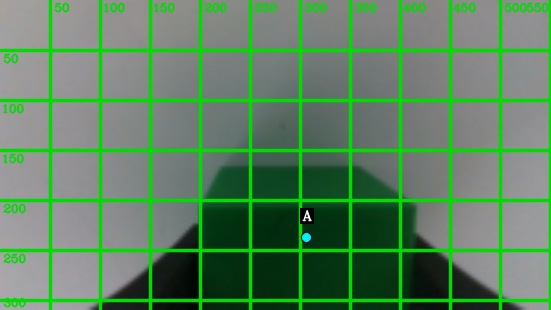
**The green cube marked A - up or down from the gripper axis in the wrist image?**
Head up to aim at the green cube marked A.

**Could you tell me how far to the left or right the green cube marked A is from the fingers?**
Something like 0.1 centimetres to the right.

